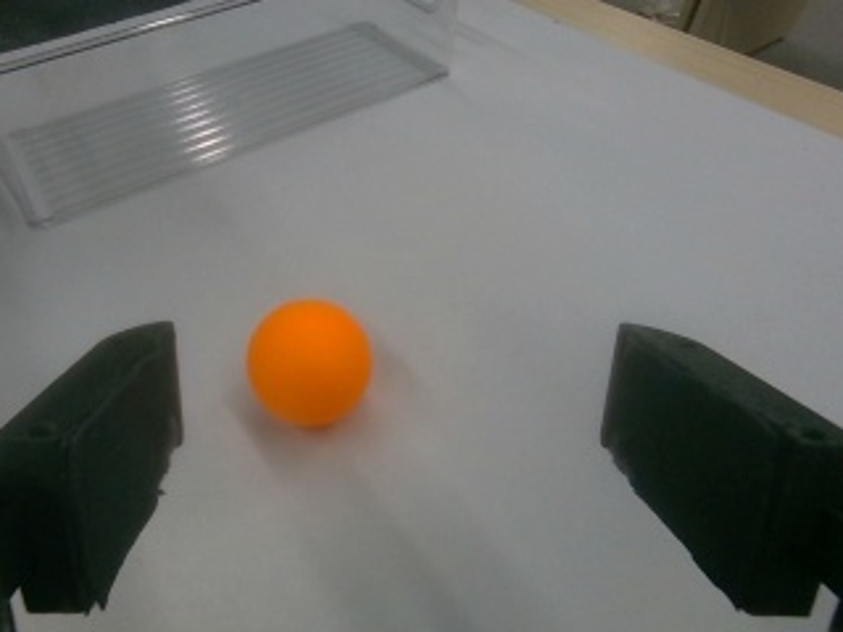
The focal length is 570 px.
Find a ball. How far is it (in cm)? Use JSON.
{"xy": [309, 362], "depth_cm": 17.0}
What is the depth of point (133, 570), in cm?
16.7
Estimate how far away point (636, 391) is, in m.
0.087
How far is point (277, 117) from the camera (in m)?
0.317
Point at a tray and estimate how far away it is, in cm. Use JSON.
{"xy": [180, 90], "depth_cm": 32.8}
